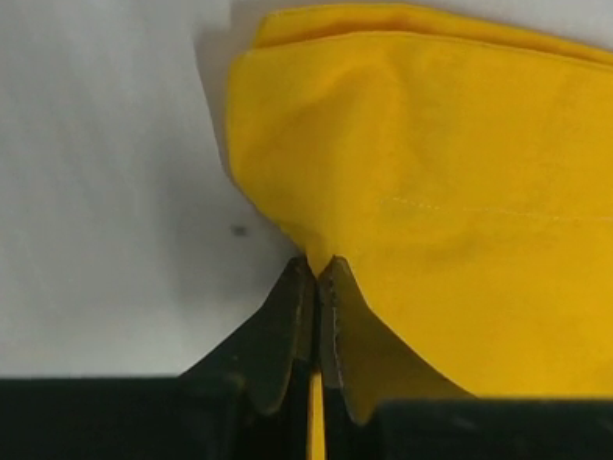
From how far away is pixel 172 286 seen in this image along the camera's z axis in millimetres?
135

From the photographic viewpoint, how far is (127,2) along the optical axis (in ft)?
0.341

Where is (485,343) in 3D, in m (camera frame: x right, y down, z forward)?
(0.053, 0.034, 0.182)

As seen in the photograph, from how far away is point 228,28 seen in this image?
0.113 meters

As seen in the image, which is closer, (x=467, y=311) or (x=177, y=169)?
(x=177, y=169)

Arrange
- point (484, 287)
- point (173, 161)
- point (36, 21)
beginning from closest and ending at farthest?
point (36, 21), point (173, 161), point (484, 287)

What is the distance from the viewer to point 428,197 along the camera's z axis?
0.493 feet

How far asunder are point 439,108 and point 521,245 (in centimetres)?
5.3

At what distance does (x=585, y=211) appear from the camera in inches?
6.84

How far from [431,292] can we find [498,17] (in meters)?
0.072

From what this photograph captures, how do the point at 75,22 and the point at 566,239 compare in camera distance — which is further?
the point at 566,239

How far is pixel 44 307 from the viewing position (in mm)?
126

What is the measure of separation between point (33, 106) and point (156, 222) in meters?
0.033

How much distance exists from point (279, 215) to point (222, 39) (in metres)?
0.040

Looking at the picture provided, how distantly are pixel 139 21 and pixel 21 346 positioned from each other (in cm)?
7.1

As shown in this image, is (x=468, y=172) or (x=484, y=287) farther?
(x=484, y=287)

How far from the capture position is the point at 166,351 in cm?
14.2

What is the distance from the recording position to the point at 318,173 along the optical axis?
0.132m

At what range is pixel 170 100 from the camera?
115 mm

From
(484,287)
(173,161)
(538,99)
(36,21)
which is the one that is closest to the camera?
(36,21)

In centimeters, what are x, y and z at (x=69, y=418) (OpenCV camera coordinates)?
(-1.3, 1.0, 3.4)

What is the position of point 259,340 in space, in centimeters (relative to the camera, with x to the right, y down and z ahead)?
(-0.7, 1.7, 9.3)

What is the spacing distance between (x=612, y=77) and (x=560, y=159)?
0.080 ft
